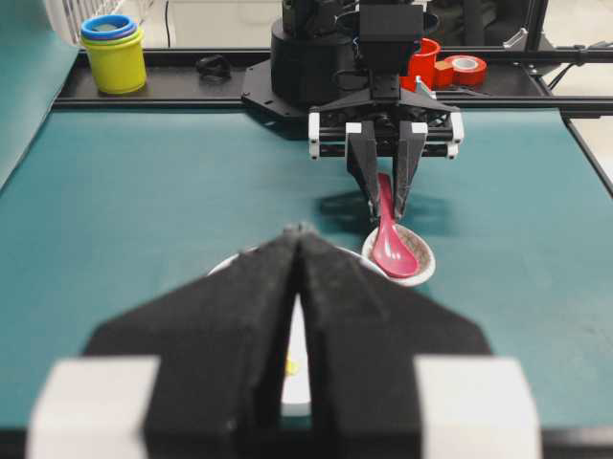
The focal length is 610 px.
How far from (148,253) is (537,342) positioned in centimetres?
34.4

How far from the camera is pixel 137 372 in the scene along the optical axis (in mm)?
60

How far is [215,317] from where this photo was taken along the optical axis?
7.0cm

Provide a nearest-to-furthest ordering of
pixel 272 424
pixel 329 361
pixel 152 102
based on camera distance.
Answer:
pixel 329 361
pixel 272 424
pixel 152 102

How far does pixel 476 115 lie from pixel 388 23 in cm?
30.0

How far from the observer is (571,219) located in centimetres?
59.6

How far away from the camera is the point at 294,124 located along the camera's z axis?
0.74 meters

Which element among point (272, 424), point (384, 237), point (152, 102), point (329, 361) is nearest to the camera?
point (329, 361)

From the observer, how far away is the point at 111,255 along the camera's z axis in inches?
22.16

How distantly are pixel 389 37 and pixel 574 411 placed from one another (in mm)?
322

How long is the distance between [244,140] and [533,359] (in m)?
0.41

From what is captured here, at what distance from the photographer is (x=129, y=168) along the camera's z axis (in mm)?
677

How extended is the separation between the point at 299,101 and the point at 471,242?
29.2 centimetres

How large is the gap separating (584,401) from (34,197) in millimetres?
545

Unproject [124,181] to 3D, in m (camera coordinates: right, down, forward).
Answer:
(-0.186, -0.047, 0.658)

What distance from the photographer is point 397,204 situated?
0.53 meters

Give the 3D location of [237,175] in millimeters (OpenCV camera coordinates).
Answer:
(-64, -54, 665)

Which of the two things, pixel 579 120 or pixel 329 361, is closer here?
pixel 329 361

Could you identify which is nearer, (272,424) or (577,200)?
(272,424)

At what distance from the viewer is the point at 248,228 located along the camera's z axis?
592 millimetres

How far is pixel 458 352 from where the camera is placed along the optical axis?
0.06m

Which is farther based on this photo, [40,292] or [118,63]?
[118,63]

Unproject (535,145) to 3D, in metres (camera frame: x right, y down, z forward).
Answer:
(0.279, -0.092, 0.706)
